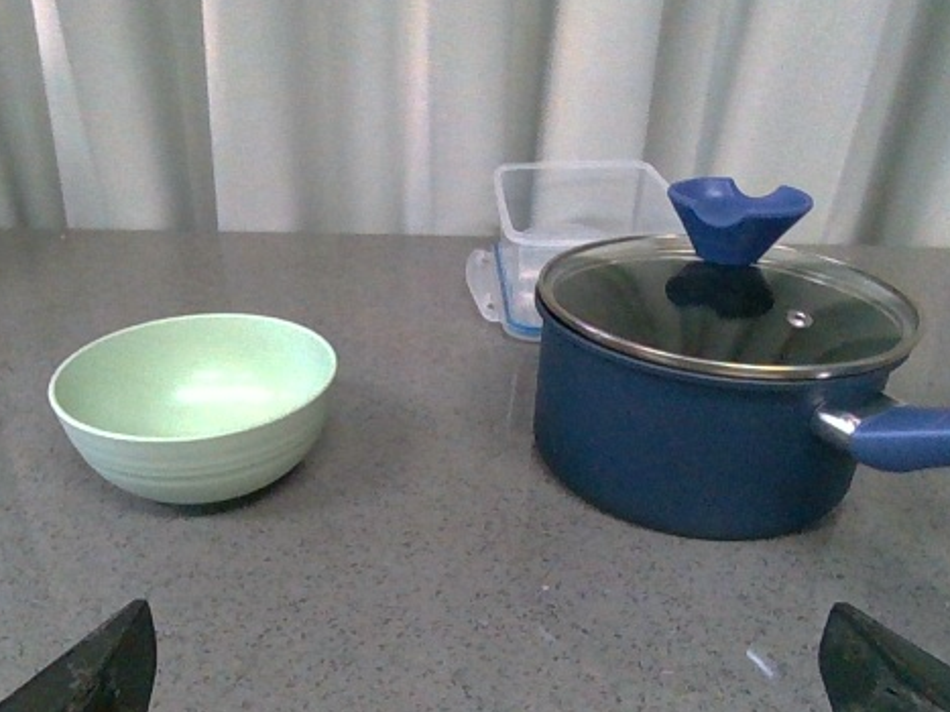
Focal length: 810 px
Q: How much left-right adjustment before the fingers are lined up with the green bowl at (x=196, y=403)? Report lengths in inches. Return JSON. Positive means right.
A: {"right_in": -4.9}
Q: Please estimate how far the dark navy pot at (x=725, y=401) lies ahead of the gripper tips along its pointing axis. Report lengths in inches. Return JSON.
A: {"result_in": 8.6}
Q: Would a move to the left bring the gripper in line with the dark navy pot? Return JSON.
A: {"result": false}
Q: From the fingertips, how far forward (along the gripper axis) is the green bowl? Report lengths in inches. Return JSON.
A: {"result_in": 12.8}
